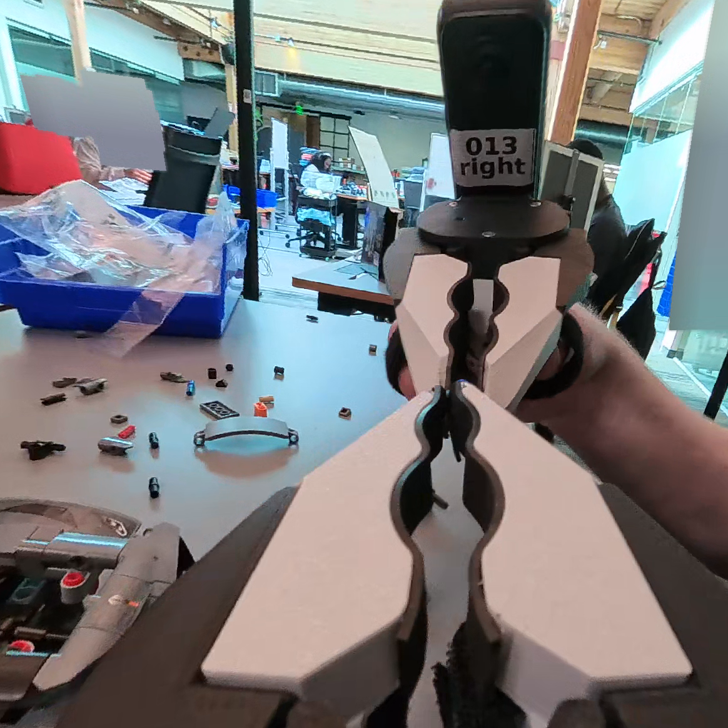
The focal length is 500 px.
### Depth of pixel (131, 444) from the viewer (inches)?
Approximately 14.3 inches.

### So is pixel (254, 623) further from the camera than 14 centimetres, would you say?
no

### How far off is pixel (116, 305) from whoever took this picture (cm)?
58.4 centimetres or so.

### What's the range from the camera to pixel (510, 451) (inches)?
Maybe 3.9 inches.

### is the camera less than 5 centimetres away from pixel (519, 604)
no

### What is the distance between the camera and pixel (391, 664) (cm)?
It's 6.5 centimetres away.

